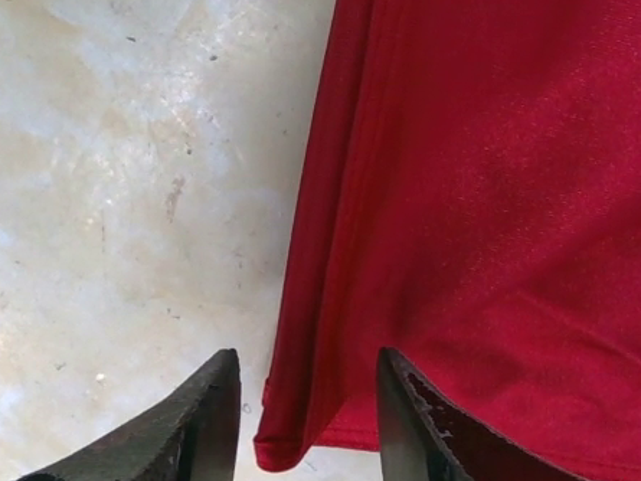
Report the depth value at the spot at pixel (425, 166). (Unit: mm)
Approximately 147 mm

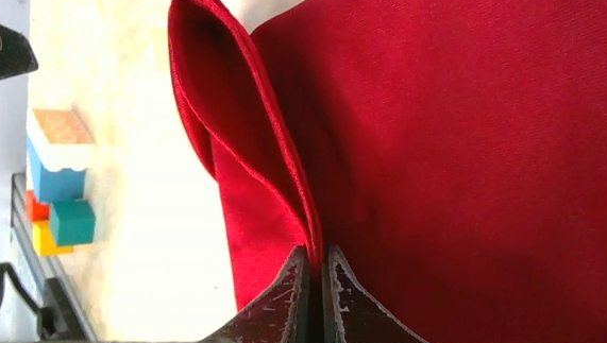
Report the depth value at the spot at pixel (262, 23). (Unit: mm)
Approximately 174 mm

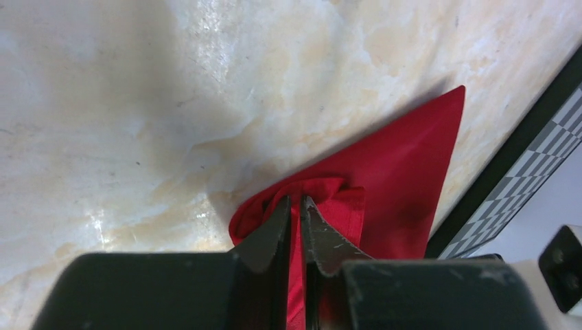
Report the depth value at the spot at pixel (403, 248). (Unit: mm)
Approximately 277 mm

